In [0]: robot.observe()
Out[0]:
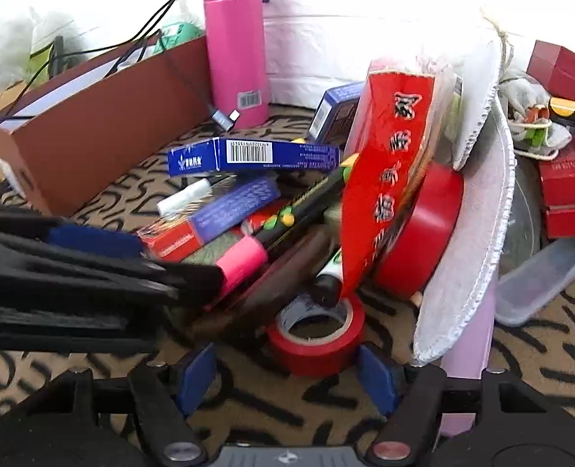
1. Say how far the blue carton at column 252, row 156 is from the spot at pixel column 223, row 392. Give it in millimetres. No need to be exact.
142 millimeters
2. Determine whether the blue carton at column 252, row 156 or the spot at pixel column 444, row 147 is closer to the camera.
The spot at pixel column 444, row 147
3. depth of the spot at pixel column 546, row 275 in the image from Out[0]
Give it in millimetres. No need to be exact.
170 millimeters
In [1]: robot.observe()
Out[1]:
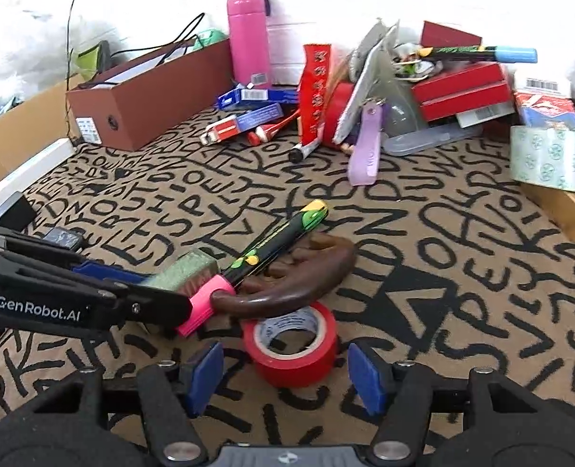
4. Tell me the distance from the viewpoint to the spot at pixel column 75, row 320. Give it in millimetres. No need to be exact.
112 millimeters
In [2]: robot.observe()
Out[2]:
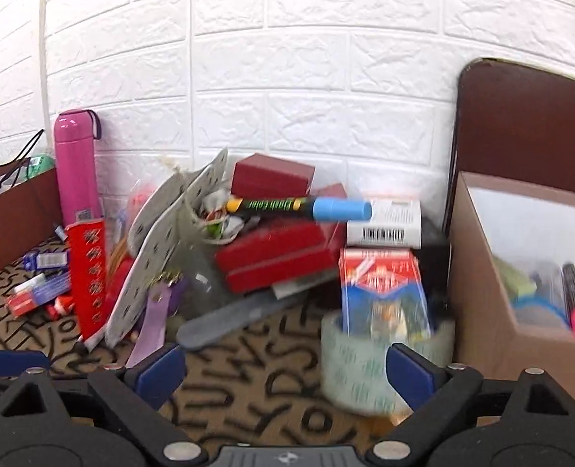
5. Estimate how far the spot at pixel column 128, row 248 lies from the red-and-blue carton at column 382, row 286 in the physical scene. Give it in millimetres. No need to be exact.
207 millimeters
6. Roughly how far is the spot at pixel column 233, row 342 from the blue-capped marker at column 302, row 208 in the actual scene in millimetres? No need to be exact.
125 millimeters
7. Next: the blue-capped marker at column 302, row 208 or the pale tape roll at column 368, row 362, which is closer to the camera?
The pale tape roll
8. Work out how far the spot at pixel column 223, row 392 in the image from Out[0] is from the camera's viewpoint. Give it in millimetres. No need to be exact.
155 millimeters
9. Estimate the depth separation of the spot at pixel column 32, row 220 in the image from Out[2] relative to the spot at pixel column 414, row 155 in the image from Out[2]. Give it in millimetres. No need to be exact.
71 millimeters
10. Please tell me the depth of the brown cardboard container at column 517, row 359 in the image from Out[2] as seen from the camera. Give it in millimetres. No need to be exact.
122 millimeters
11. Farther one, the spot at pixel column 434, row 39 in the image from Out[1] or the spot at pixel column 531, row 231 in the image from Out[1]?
The spot at pixel column 434, row 39 in the image from Out[1]
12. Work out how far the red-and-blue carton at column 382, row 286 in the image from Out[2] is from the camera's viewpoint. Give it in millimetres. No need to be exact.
249 millimeters
